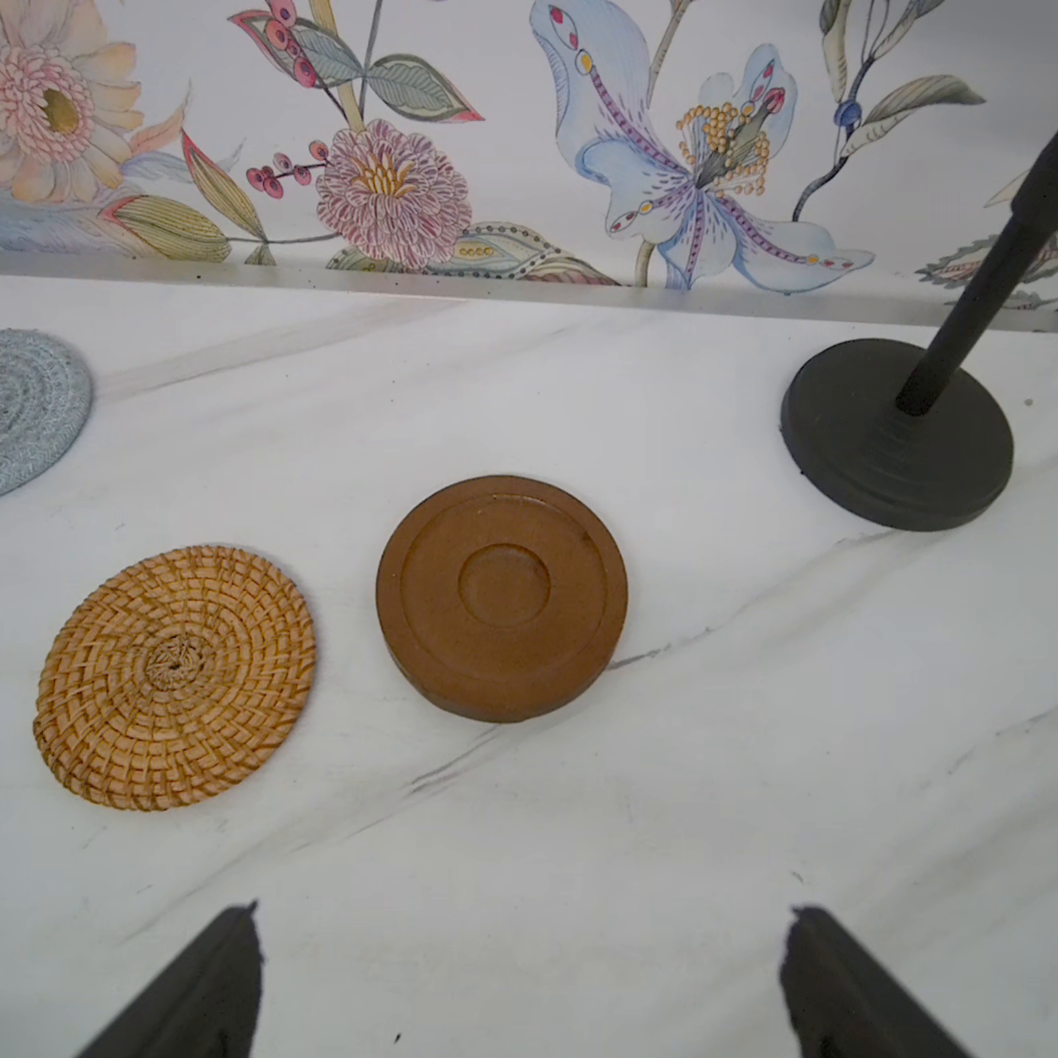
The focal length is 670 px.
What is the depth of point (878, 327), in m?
0.398
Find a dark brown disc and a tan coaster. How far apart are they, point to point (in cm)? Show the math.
Dark brown disc: at (499, 573), depth ≈ 29.9 cm
Tan coaster: at (179, 665), depth ≈ 27.3 cm
Offset in the image plane ≈ 13.4 cm
Depth offset = 29.9 − 27.3 = 2.6 cm
Distance = √(offset in the image plane² + depth offset²) = √(13.4² + 2.6²) = 13.6 cm
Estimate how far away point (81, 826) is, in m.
0.245
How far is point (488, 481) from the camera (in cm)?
31.8
